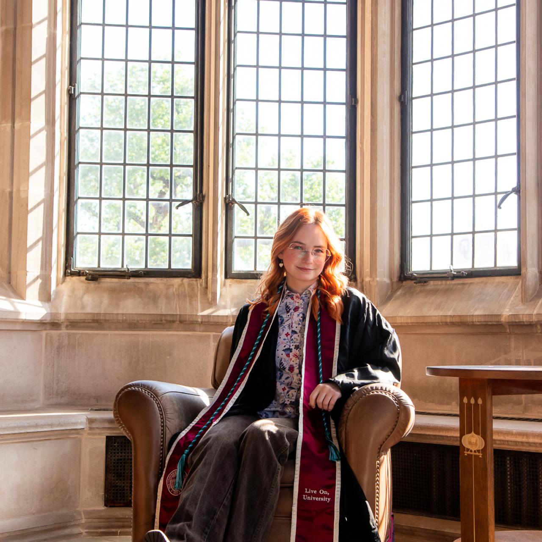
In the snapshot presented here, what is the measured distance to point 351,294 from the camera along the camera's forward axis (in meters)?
2.84

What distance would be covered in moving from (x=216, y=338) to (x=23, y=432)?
4.08 ft

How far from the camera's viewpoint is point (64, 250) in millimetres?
4375

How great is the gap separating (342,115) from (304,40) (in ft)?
1.84

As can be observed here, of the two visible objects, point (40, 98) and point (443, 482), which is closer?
point (443, 482)

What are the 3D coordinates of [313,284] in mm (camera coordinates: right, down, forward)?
(178, 56, 2893)

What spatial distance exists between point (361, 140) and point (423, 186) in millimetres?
480

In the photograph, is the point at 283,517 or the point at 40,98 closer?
the point at 283,517

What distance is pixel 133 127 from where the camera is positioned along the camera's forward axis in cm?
449

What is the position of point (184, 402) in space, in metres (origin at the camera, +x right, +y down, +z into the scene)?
(-0.34, 0.52, 2.72)

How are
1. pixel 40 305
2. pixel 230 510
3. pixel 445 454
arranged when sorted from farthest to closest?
pixel 40 305
pixel 445 454
pixel 230 510

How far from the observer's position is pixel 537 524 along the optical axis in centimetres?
306

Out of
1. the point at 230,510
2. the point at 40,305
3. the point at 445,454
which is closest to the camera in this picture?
the point at 230,510

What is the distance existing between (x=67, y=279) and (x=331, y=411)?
94.8 inches

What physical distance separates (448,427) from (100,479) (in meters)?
1.82

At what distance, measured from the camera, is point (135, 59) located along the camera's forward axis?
14.8 ft

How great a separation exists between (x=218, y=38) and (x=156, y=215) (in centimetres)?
120

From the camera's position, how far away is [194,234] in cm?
443

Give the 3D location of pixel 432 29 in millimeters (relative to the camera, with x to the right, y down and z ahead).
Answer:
(1018, -1522, 4320)

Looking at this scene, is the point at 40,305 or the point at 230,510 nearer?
the point at 230,510

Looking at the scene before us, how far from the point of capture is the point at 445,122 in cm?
425

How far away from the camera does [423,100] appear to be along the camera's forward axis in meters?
4.34

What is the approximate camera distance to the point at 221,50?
172 inches
